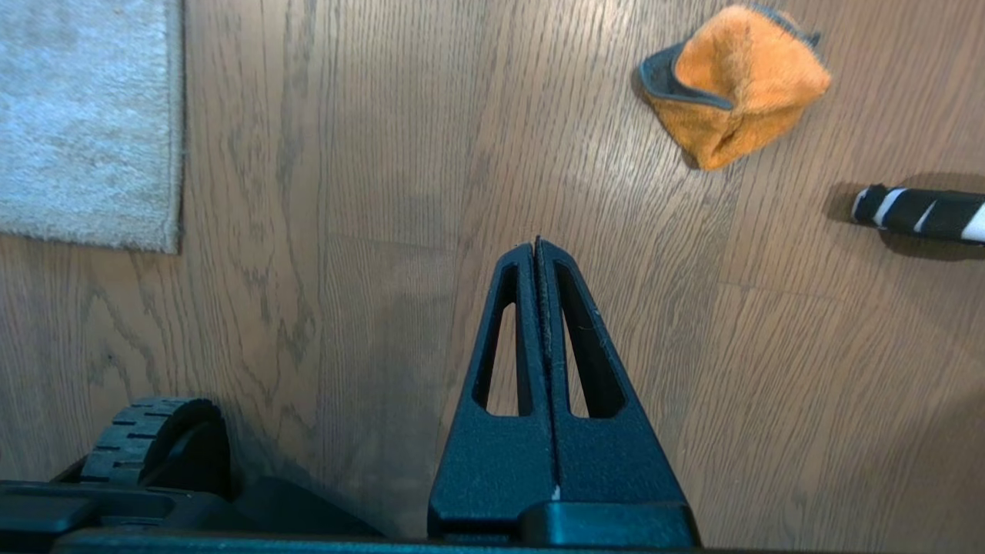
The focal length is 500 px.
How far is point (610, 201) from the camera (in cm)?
46.1
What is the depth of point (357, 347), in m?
0.507
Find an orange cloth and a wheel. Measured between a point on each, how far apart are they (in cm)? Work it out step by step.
Orange cloth: pixel (733, 83), depth ≈ 38.9 cm
Wheel: pixel (141, 443), depth ≈ 42.0 cm
Offset across the image ≈ 57.5 cm
Depth offset = 42.0 - 38.9 = 3.1 cm
Straight-line distance = sqrt(offset across the image^2 + depth offset^2) = sqrt(57.5^2 + 3.1^2) = 57.6 cm
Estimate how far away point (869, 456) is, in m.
0.514
